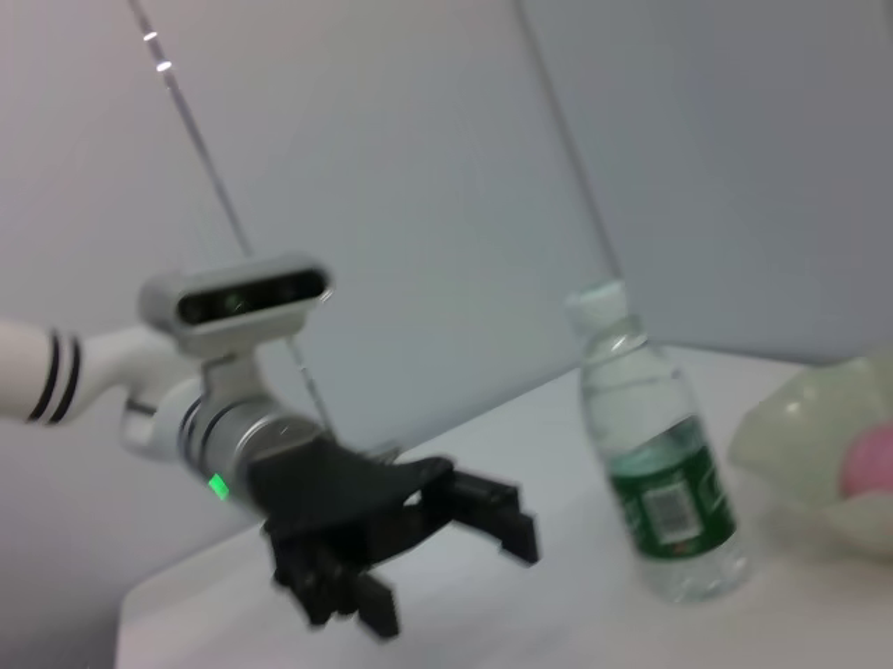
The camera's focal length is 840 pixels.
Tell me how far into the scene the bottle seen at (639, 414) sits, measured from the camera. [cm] 43.7 cm, roughly.
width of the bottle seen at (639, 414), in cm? I'd put it at 5.5 cm.
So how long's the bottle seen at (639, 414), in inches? Somewhere around 7.0 in.
